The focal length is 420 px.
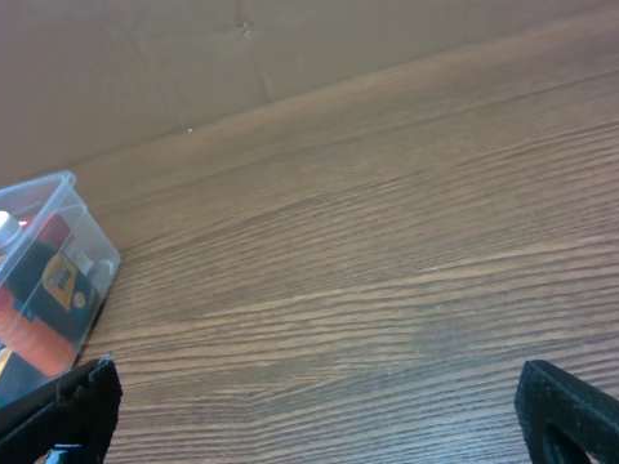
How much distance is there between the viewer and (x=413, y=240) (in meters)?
0.327

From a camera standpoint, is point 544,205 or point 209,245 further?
point 209,245

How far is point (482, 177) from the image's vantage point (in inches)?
14.01

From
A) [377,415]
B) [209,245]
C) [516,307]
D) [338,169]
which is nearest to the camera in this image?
[377,415]

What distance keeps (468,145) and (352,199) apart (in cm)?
12.4

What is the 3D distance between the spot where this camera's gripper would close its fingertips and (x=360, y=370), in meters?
0.176

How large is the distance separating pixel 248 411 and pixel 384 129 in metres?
0.326

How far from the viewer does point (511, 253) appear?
28.9 centimetres

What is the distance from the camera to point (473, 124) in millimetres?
419

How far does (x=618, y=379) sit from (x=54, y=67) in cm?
70.5

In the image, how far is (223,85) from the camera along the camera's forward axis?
59.7 cm

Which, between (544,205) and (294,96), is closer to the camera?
(544,205)

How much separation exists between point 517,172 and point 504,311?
0.144 metres

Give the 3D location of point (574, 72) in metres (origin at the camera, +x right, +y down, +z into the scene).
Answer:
(0.278, -0.167, 0.432)

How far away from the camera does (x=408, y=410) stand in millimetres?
233

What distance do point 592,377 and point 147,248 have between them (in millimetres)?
387

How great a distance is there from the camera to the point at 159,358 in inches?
12.45

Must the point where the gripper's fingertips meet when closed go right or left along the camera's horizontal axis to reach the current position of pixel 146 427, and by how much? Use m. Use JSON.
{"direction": "left", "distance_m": 0.108}

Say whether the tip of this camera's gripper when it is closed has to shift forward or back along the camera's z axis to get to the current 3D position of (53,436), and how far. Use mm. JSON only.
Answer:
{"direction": "back", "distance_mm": 20}

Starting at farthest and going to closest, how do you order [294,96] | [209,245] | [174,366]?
[294,96], [209,245], [174,366]

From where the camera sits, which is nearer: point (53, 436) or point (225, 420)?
point (53, 436)

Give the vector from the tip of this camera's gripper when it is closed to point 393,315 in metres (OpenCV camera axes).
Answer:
(0.057, 0.022, 0.187)

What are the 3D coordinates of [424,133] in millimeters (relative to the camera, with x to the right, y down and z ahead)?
(120, -102, 432)

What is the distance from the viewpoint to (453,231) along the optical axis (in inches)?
12.65

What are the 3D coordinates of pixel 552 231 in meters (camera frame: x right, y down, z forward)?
(0.172, 0.000, 0.292)

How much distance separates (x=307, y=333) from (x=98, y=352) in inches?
7.05

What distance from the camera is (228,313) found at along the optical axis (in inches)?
12.97
